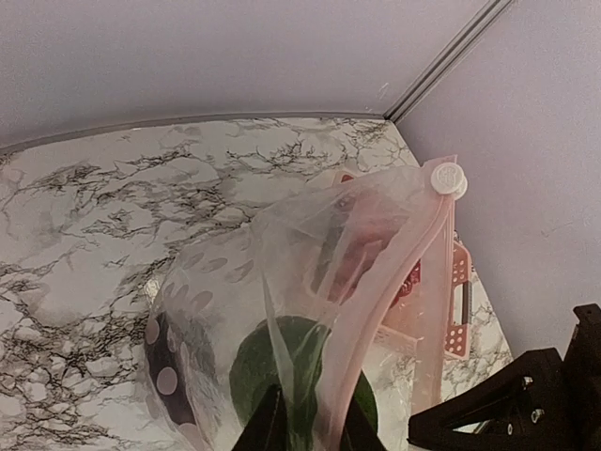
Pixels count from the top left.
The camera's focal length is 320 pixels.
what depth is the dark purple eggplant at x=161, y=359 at 286 mm.
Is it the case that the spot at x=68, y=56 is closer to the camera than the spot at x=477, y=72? Yes.
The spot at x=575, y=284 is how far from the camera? 496 mm.
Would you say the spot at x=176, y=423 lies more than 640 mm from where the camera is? No.
